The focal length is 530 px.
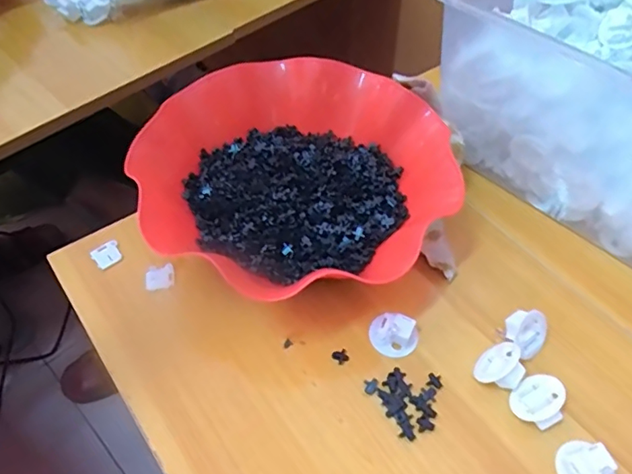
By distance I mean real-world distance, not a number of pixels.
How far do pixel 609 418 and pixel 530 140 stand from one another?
0.19 meters

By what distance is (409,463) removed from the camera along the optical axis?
0.31 metres

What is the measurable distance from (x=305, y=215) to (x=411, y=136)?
100 millimetres

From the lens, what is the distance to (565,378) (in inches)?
13.41

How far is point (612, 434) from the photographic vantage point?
0.32m

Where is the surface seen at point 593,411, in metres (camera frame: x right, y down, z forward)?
(0.172, 0.108, 0.329)

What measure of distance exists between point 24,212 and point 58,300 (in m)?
0.19

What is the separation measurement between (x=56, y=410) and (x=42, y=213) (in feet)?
1.14

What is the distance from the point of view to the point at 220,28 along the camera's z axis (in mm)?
586

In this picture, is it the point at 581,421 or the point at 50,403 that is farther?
the point at 50,403

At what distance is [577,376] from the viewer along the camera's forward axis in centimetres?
34.2

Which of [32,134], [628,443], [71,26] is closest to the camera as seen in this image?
[628,443]

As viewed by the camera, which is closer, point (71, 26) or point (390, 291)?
point (390, 291)

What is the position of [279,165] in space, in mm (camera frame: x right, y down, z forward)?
(-28, -55, 408)

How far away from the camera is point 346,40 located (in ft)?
2.38

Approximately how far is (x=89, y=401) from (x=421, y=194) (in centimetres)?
62.1

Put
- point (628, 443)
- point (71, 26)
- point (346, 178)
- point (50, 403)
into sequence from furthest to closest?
point (50, 403)
point (71, 26)
point (346, 178)
point (628, 443)

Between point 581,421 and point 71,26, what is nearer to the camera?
point 581,421

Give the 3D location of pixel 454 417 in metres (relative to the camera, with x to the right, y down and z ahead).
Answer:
(0.085, 0.111, 0.326)

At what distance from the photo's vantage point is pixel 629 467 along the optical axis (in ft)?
1.01

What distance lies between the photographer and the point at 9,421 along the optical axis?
758 millimetres

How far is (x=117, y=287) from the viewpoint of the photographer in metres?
0.38

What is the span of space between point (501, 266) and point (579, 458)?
0.459ft
